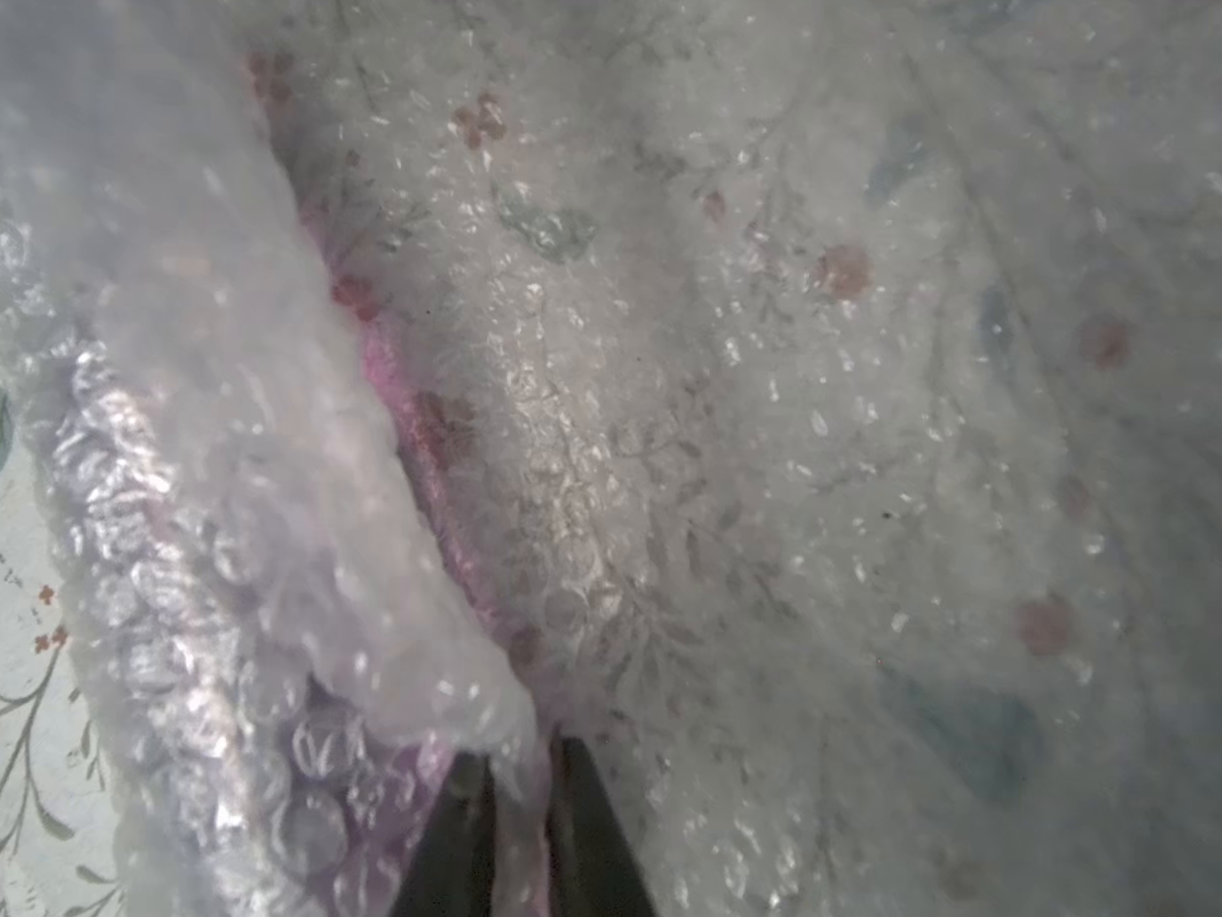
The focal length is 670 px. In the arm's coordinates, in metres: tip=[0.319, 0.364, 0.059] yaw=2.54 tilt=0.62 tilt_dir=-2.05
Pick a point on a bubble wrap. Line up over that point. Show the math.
Bubble wrap: at (792, 279)
Spot straight below the gripper: (539, 747)
Error right in the image ≈ 0.053 m
Error up in the image ≈ 0.082 m
Image right, in the arm's axes = (cos(yaw), sin(yaw)) = (cos(2.54), sin(2.54)) = (-0.824, 0.566)
Image up, in the arm's axes = (-sin(yaw), cos(yaw)) = (-0.566, -0.824)
Move = error right · image right + error up · image up = 0.053 · (-0.824, 0.566) + 0.082 · (-0.566, -0.824) = (-0.090, -0.038) m
New position = tip + move = (0.319, 0.364) + (-0.090, -0.038) = (0.229, 0.326) m
Distance to move = √((-0.090)² + (-0.038)²) = 0.098 m
Already lined up (within 0.02 m)? 0.098 ≥ 0.02, so no
